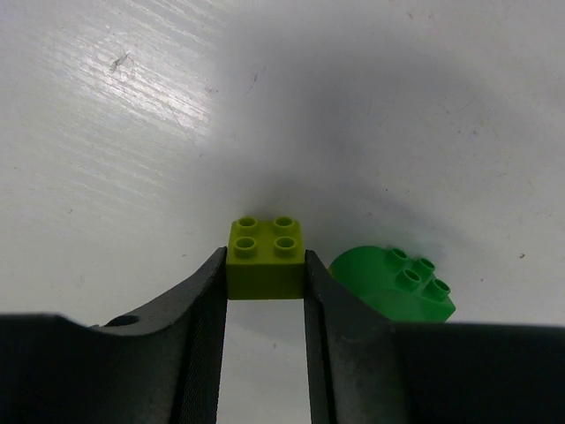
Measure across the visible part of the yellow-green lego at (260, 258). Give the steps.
Real span ≈ 2.7 cm
Edges: (226, 258), (304, 258)
Span in the image = 304 - 226 = 78 px
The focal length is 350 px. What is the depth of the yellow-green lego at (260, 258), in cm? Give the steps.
Depth = focal length × real span / span in the image = 350 × 2.7 / 78 = 12.1 cm
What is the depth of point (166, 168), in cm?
14.5
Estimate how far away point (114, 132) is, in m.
0.137
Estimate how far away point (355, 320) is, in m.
0.074
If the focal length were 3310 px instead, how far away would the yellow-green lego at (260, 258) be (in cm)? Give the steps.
Depth = focal length × real span / span in the image = 3310 × 2.7 / 78 = 114.6 cm
